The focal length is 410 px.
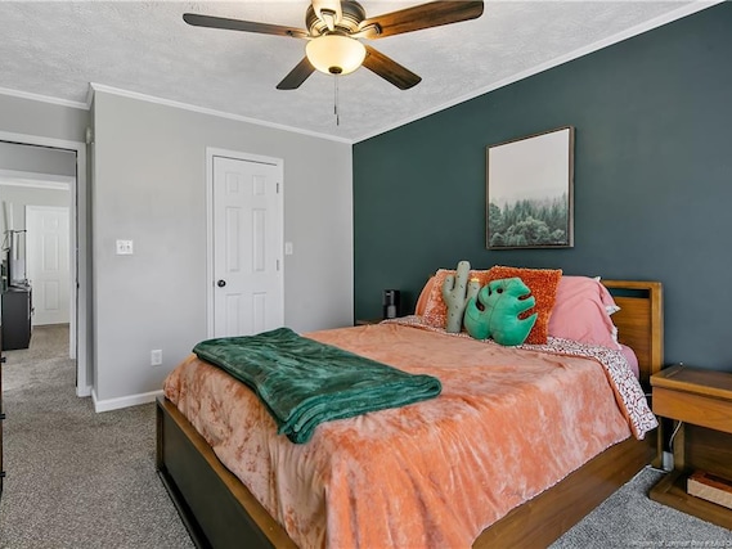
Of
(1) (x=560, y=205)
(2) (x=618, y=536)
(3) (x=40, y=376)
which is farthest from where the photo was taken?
(3) (x=40, y=376)

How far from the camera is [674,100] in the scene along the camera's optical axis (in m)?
2.34

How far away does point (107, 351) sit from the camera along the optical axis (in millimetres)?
3168

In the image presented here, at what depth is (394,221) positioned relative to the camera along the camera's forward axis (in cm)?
419

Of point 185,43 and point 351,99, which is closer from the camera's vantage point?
point 185,43

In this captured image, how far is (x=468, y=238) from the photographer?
3.46 metres

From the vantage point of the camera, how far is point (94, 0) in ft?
6.92

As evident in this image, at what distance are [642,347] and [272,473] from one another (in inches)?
86.9

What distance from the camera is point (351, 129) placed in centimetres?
429

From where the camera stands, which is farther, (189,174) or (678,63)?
(189,174)

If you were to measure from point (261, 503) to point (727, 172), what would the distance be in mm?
2679

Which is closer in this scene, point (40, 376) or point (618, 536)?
point (618, 536)

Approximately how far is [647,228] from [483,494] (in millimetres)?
1995

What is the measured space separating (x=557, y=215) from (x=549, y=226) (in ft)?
0.30

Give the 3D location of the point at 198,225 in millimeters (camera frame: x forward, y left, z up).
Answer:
(3623, 1487, 435)

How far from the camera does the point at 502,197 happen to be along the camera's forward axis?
124 inches

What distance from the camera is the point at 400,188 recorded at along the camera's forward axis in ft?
13.5

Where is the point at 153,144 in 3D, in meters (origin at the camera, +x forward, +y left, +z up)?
(3.38, 1.76, 1.08)

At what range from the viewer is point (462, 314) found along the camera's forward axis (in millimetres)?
2620

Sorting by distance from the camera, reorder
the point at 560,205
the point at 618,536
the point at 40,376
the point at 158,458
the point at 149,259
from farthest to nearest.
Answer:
1. the point at 40,376
2. the point at 149,259
3. the point at 560,205
4. the point at 158,458
5. the point at 618,536

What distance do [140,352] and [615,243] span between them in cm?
357

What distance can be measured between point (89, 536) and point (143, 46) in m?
2.70

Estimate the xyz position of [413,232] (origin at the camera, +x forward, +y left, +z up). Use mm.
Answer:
(3981, -460, 411)
